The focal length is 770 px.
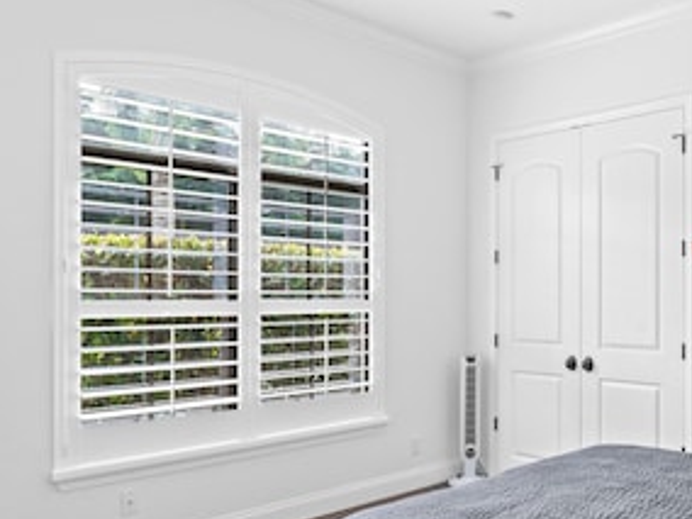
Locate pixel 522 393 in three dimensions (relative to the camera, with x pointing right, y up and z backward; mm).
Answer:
(1096, -831, -4625)

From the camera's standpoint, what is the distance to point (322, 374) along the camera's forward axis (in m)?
4.32

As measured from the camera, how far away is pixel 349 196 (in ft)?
14.7

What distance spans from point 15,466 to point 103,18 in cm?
192

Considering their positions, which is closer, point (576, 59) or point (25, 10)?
point (25, 10)

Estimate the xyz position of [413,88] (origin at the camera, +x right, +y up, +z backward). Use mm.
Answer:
(431, 1035, -4780)

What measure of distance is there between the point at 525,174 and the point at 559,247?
1.74 ft

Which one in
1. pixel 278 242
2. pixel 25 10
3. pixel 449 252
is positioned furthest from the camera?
pixel 449 252

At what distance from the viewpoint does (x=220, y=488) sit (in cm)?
393

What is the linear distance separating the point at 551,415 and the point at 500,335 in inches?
24.3

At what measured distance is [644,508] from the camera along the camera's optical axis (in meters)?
2.04

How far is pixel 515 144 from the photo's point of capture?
4.73 metres

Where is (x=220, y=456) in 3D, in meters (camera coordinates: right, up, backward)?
(-0.59, -0.97, -3.92)

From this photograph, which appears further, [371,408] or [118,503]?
[371,408]

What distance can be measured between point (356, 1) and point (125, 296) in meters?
1.89

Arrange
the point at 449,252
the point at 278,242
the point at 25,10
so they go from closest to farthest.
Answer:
the point at 25,10, the point at 278,242, the point at 449,252

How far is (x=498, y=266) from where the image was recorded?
4.80 metres

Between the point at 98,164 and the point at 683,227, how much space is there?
9.19 feet

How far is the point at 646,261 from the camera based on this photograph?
13.0ft

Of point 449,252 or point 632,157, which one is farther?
point 449,252

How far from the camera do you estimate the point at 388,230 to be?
4.62m

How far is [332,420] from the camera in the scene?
438cm

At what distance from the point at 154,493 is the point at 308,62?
2.30 m
